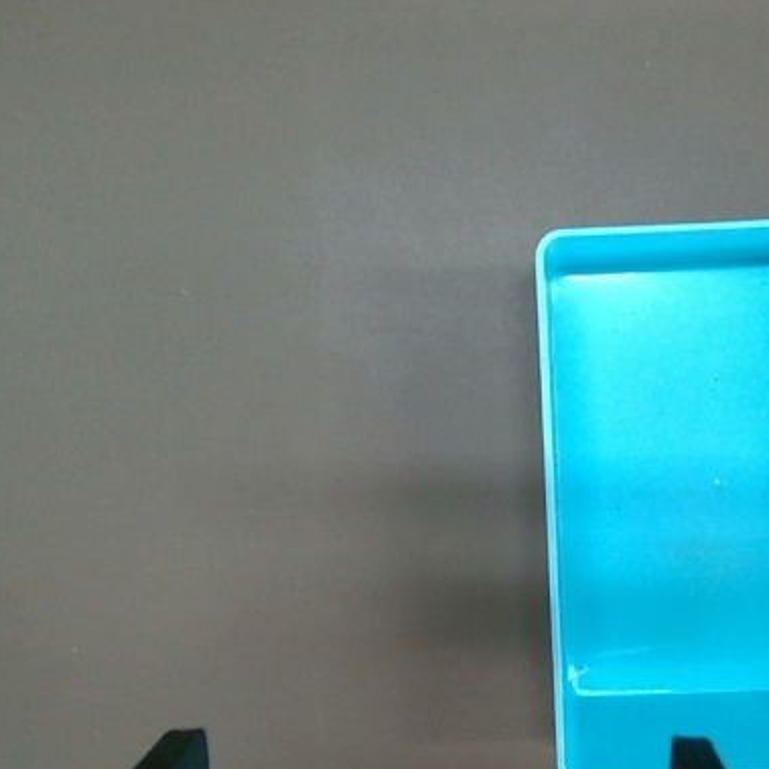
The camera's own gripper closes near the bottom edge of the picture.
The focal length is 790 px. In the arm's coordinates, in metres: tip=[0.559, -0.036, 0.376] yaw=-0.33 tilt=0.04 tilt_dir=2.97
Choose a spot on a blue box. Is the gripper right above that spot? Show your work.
Blue box: pixel (765, 384)
Where the gripper would land: (497, 490)
Gap right in the picture ~ 0.179 m
Gap up in the picture ~ 0.069 m
Picture right, in the arm's axes = (cos(yaw), sin(yaw)) = (cos(-0.33), sin(-0.33)) = (0.946, -0.324)
Picture up, in the arm's axes = (-sin(yaw), cos(yaw)) = (0.324, 0.946)
Move = gap right * picture right + gap up * picture up = 0.179 * (0.946, -0.324) + 0.069 * (0.324, 0.946) = (0.192, 0.007) m
Goal = tip + move = (0.559, -0.036) + (0.192, 0.007) = (0.751, -0.029) m
Length of the move = sqrt(0.192**2 + 0.007**2) = 0.192 m
Lined up (within 0.02 m)? 0.192 >= 0.02, so no
